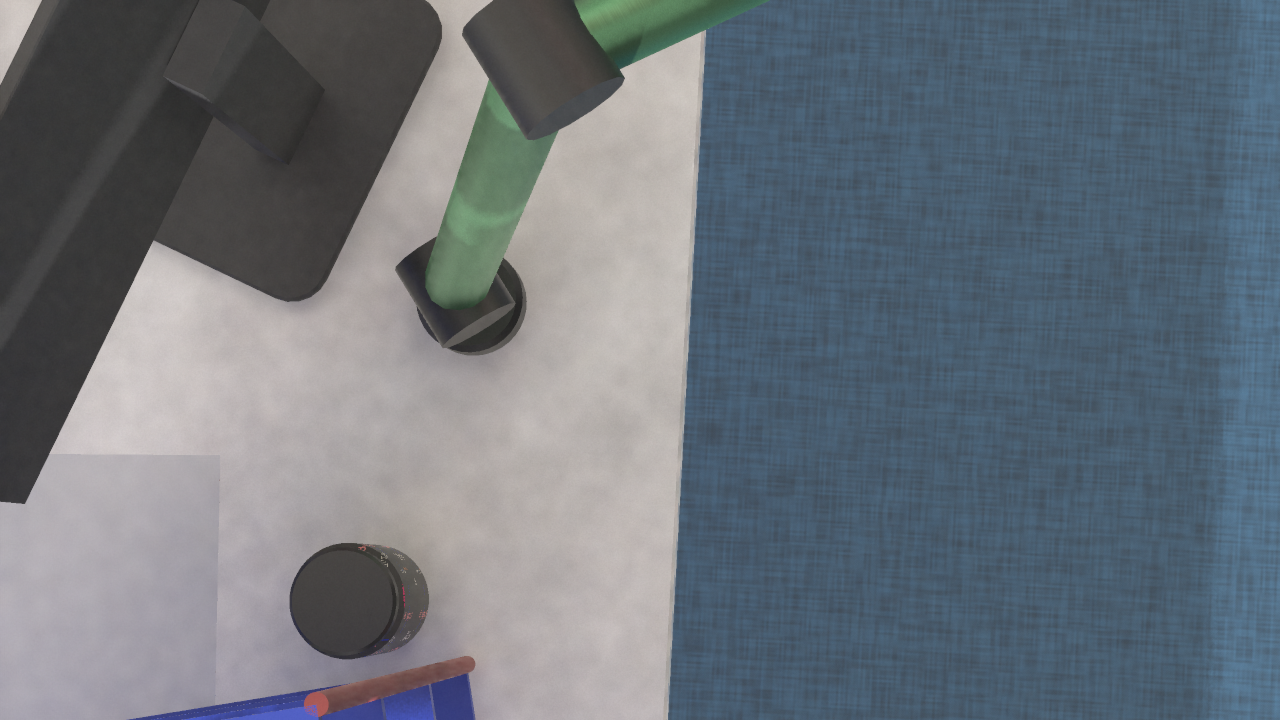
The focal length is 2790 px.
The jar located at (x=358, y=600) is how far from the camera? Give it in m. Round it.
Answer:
The z-distance from the camera to the jar located at (x=358, y=600) is 1.7 meters.
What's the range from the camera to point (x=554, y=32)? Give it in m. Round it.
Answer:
Point (x=554, y=32) is at a depth of 1.3 meters.
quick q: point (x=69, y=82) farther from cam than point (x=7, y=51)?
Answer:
no
